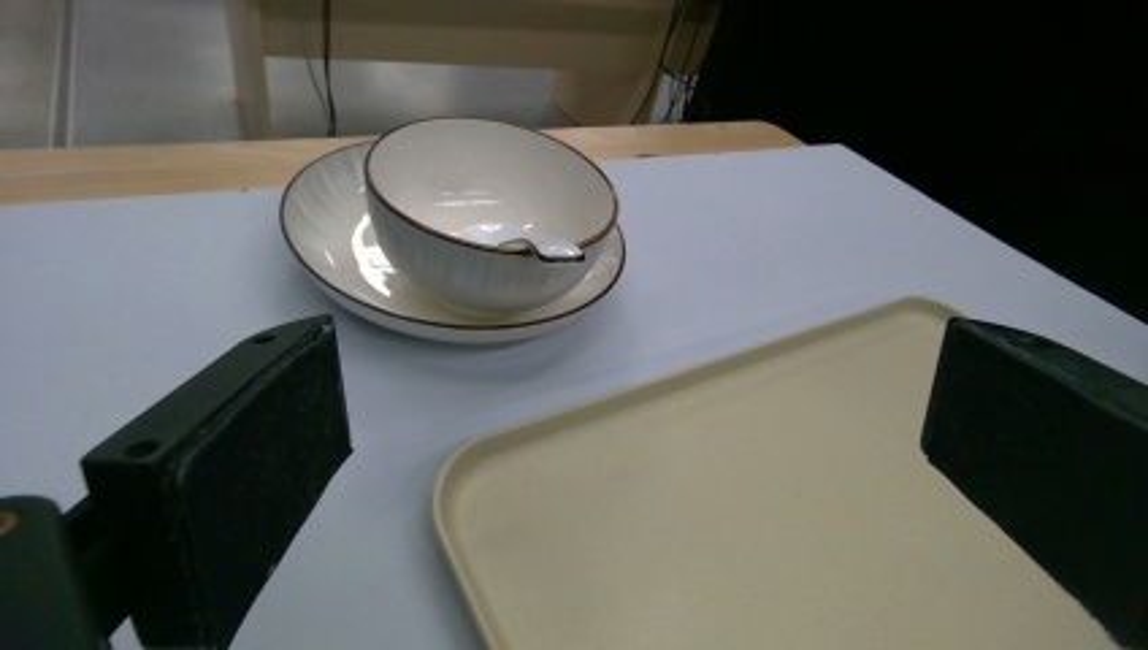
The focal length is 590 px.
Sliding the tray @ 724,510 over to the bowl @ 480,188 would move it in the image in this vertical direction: up.
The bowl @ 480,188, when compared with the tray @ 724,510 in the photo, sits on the left.
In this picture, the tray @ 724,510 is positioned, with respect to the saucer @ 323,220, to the right.
